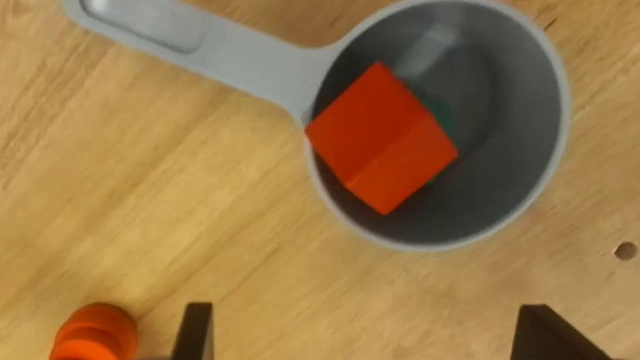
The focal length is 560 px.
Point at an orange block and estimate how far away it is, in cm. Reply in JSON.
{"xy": [375, 135], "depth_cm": 17.1}
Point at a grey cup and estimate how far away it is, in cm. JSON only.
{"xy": [474, 60], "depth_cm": 22.8}
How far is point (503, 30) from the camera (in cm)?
18.7
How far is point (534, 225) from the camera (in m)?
0.260
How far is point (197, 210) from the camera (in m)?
0.264
